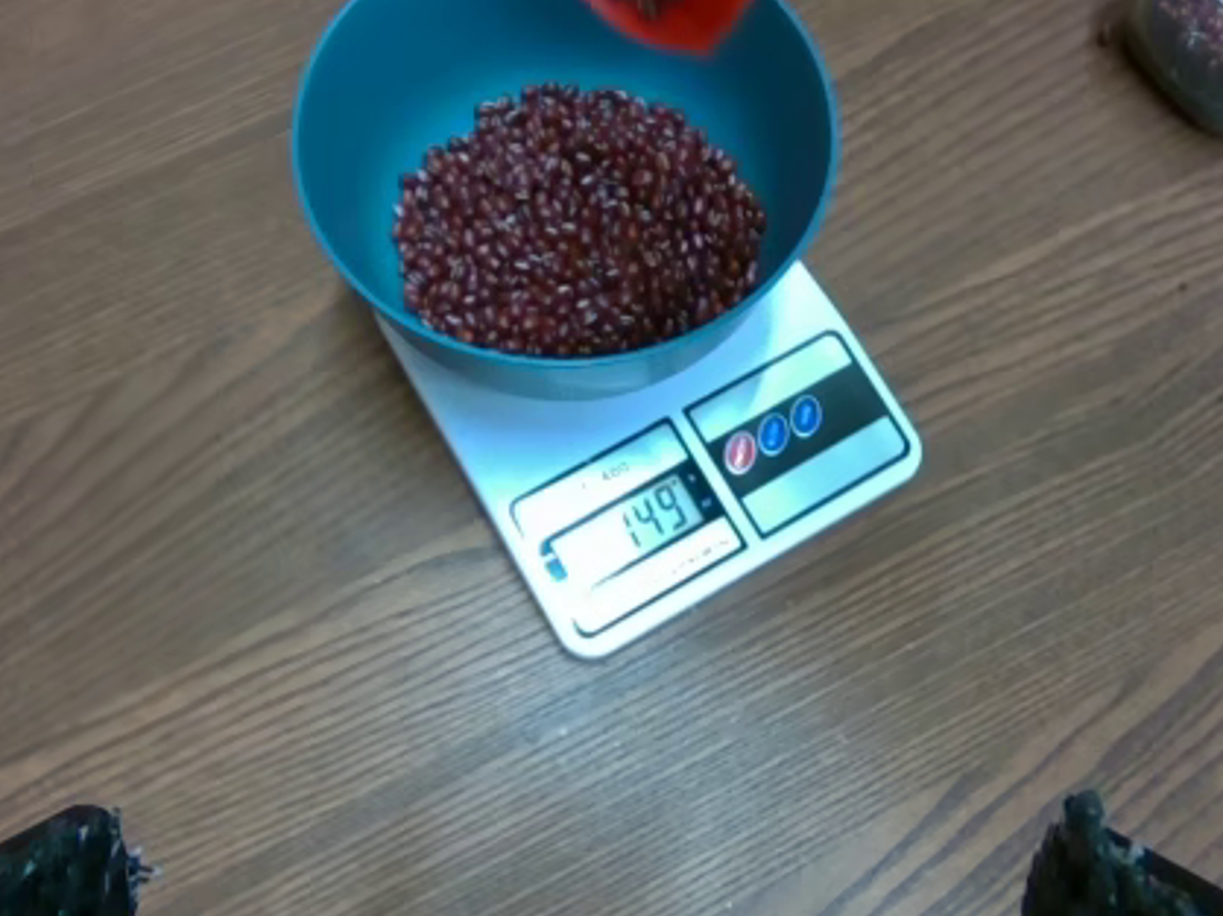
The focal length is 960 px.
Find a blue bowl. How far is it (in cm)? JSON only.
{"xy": [419, 57], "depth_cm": 33.4}
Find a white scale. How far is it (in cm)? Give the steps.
Position in the image: (659, 484)
Opposite edges: (482, 499), (828, 303)
Size in pixels = √((828 − 482)² + (499 − 303)²) = 398 px
Real size ≈ 15.1 cm
Depth = focal length × real size ÷ size in pixels = 960 × 15.1 ÷ 398 = 36.4 cm
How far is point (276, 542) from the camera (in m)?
0.36
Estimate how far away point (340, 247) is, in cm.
29.0
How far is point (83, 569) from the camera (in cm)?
35.3
